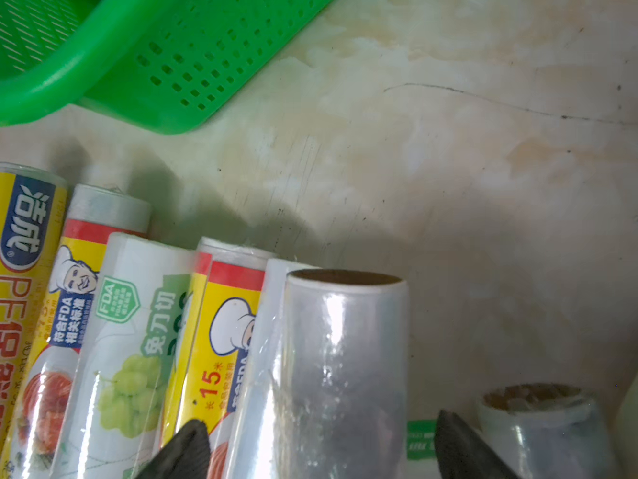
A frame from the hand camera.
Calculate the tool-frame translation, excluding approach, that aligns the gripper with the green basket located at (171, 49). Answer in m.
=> left: 0.067, up: 0.099
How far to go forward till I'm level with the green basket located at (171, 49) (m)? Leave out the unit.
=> 0.100
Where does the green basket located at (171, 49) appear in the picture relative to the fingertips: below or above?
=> above
